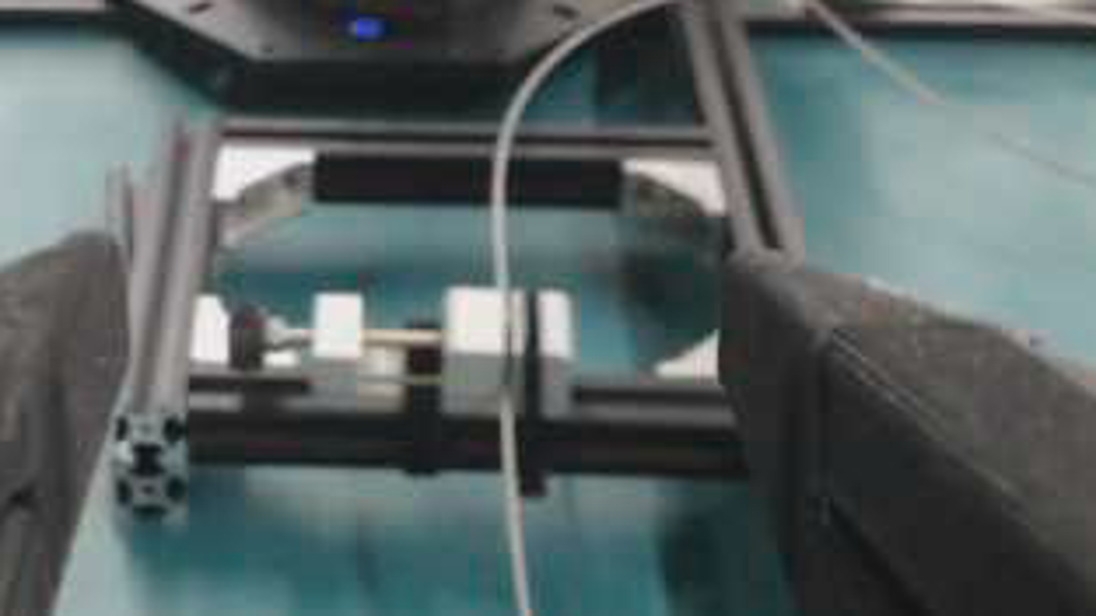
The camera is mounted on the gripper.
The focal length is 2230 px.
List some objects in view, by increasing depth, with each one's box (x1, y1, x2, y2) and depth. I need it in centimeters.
1. white clamp: [441, 287, 574, 416], 54.4 cm
2. white clamp: [308, 294, 368, 399], 54.4 cm

